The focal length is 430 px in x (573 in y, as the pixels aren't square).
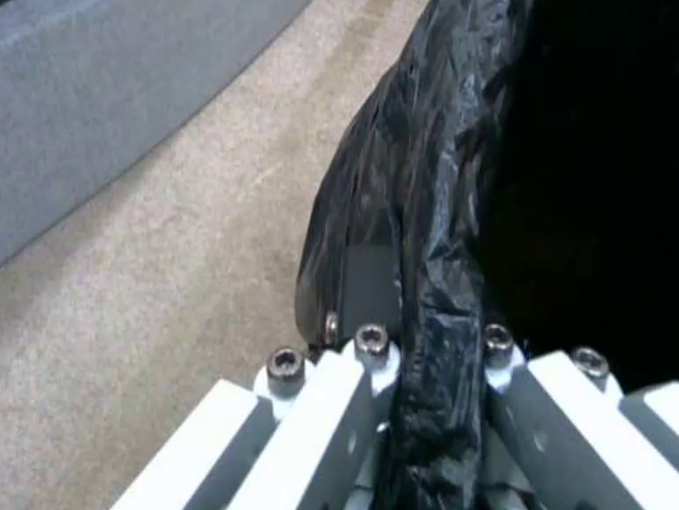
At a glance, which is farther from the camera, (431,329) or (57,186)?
(57,186)

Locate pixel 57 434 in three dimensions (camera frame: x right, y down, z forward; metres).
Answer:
(-0.251, 0.120, 0.403)

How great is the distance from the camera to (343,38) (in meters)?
0.729

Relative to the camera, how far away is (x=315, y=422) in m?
0.076

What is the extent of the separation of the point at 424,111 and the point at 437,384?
5.2 centimetres

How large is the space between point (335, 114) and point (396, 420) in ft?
1.908

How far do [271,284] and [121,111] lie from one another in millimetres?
221

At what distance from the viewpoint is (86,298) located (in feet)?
1.528

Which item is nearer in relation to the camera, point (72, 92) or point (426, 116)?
point (426, 116)

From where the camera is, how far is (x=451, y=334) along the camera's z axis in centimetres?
8.8

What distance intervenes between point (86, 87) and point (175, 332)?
0.205m

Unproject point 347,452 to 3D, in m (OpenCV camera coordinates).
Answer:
(0.002, 0.027, 0.080)

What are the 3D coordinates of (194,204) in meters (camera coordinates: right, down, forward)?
(-0.175, -0.046, 0.537)

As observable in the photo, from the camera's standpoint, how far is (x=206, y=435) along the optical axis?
0.249 ft

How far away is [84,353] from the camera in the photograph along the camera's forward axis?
439 mm

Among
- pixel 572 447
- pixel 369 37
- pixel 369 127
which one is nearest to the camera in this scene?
pixel 572 447

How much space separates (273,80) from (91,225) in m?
0.293

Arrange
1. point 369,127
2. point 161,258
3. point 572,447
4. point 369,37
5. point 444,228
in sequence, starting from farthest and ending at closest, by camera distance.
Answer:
point 369,37 > point 161,258 > point 369,127 > point 444,228 > point 572,447

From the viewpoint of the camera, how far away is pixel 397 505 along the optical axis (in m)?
0.088

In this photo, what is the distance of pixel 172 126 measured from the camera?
1.879ft

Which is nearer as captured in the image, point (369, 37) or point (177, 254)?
point (177, 254)

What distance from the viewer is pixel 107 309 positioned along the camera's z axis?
0.462m

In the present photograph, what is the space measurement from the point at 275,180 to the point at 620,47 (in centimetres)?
45.2
